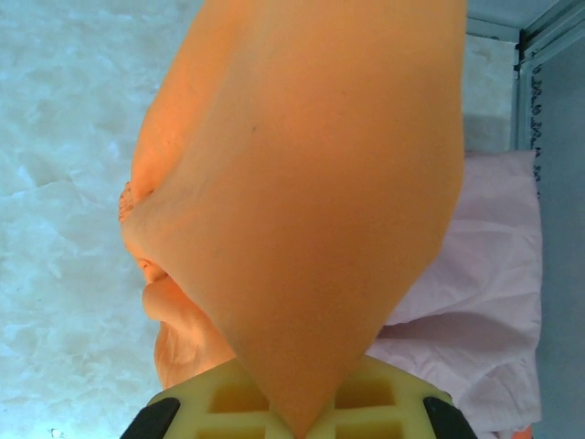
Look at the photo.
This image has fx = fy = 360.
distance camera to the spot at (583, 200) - 15.5 inches
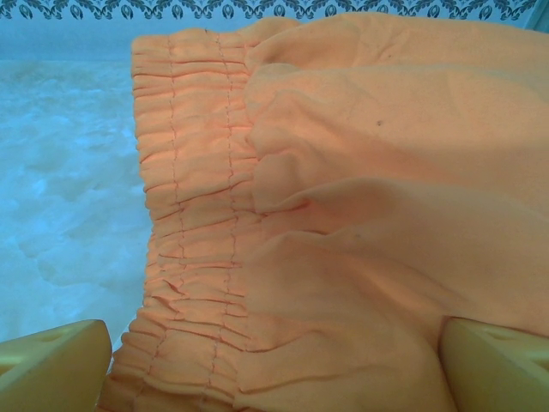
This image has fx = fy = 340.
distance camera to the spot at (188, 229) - 5.3 inches
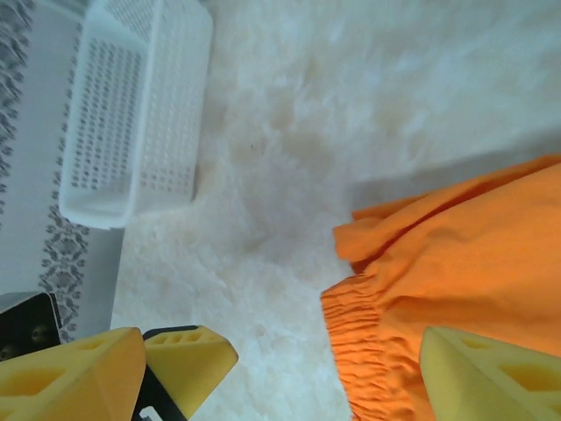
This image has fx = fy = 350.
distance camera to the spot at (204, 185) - 18.6 inches
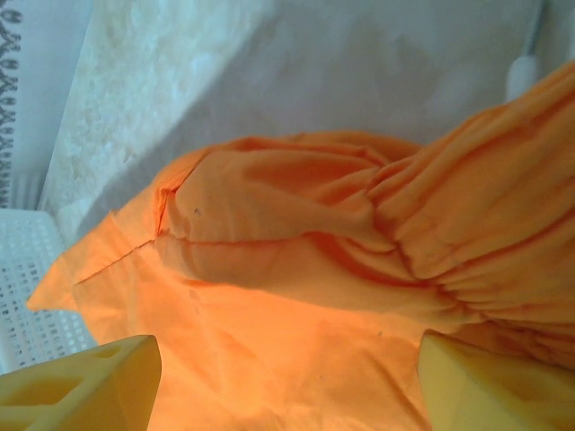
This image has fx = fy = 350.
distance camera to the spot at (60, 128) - 16.1 inches
